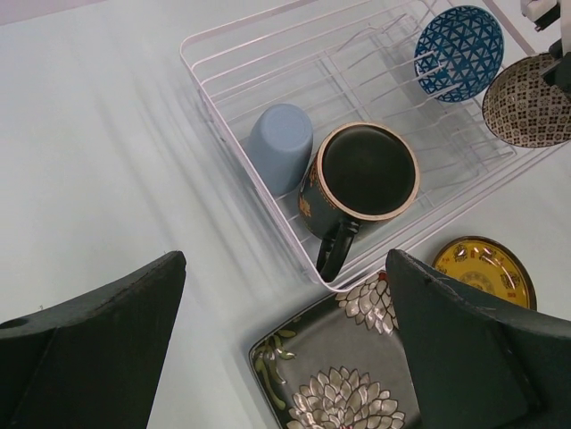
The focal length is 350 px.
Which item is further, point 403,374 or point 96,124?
point 96,124

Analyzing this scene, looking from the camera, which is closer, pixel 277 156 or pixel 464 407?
pixel 464 407

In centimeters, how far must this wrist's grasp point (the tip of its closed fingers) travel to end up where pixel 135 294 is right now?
6.4

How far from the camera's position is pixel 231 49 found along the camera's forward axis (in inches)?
19.48

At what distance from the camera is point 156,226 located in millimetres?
409

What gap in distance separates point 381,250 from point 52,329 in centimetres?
40.8

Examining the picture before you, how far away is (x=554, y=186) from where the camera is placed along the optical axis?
52.3 cm

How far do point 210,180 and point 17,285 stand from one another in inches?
9.22

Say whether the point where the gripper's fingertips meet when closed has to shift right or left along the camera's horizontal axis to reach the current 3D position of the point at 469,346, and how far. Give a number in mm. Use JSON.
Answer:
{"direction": "right", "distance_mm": 44}

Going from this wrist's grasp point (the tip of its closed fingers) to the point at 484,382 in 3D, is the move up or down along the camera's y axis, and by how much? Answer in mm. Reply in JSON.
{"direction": "down", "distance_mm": 18}

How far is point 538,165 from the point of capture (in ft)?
1.739

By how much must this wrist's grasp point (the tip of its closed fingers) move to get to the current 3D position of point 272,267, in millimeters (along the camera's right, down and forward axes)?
(-17, 42, 269)

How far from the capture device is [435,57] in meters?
0.478

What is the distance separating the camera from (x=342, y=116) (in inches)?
19.51

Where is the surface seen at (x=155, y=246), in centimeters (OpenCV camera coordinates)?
(-15.4, 3.3, 40.2)

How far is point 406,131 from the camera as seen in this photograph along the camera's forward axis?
0.507m

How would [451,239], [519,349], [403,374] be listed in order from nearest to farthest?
[519,349]
[403,374]
[451,239]

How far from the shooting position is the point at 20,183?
0.397 m

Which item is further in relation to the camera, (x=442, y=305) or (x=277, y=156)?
(x=277, y=156)

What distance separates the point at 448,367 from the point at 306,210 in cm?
30.6

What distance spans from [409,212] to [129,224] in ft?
1.160

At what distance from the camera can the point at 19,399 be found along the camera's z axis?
63mm

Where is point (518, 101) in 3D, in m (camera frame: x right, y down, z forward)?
(0.241, -0.121, 0.361)

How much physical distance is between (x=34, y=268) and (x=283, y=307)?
27.6 centimetres

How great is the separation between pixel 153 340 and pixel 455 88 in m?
0.499

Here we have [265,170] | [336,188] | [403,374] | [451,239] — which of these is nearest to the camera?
[336,188]

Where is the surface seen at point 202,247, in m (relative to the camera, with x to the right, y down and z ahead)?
(-0.102, 0.035, 0.411)
